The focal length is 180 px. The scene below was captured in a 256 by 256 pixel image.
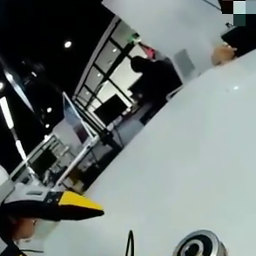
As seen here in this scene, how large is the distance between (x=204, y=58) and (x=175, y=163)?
5.828 ft

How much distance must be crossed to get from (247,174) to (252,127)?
0.088m

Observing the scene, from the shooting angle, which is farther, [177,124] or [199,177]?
[177,124]

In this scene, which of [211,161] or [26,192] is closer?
[26,192]

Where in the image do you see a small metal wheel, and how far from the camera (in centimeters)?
[199, 253], 9.9 centimeters

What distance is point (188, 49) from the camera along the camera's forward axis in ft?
5.837

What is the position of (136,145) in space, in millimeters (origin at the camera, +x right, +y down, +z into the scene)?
(28, 60, 620)

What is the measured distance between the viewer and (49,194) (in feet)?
0.584

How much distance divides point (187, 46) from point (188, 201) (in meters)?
1.930

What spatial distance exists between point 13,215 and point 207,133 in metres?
0.321

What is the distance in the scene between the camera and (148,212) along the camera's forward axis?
0.233 metres

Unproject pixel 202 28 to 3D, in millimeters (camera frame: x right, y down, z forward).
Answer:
(712, -1039, 1550)

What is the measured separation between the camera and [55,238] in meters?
0.446

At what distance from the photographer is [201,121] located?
14.35 inches

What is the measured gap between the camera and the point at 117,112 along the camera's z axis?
2255mm

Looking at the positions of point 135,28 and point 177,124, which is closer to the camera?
point 177,124

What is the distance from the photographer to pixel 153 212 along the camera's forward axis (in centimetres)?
22.4

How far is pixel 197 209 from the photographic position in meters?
0.168

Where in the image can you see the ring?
(131, 246)
